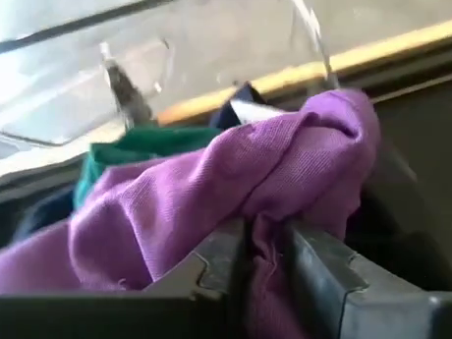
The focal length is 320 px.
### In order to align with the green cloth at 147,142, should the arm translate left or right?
left

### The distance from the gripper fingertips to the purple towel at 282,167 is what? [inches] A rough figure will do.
1

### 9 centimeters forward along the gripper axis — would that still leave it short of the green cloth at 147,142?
no

